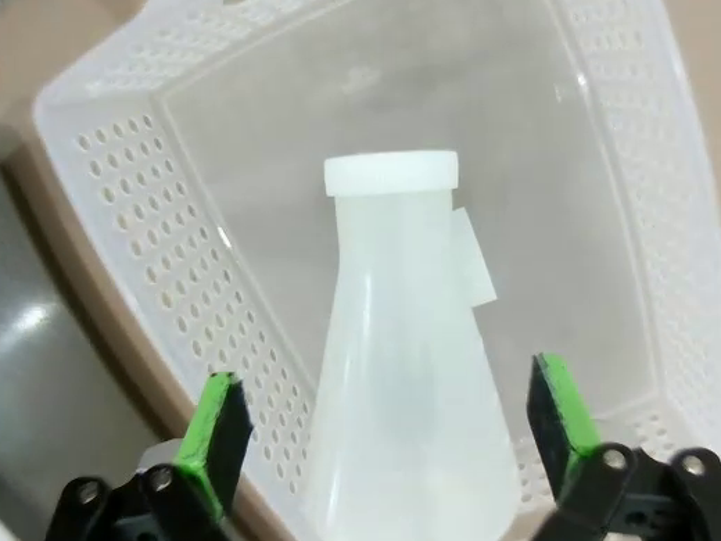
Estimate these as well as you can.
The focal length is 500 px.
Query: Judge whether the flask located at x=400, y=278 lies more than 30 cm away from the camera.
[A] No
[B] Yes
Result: A
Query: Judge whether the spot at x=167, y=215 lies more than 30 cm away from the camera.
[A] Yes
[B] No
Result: B
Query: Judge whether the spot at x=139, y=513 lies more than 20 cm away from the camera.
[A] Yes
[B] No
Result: B
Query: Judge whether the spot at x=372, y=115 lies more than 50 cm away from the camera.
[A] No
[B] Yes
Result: A
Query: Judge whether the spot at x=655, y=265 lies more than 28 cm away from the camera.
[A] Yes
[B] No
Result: B
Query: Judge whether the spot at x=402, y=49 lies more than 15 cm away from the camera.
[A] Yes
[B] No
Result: A
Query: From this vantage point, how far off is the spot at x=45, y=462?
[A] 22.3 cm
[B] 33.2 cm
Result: B
